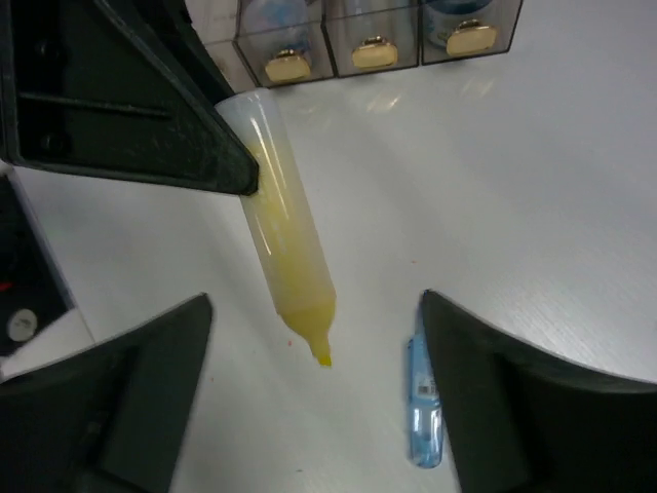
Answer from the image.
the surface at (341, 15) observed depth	352 millimeters.
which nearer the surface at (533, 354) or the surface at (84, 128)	The surface at (533, 354).
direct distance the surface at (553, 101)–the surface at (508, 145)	56 millimeters.
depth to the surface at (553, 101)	339 millimeters.
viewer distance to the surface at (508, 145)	334 millimeters.
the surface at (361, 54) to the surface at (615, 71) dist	213 millimeters.
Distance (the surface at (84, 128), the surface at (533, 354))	156 millimeters.
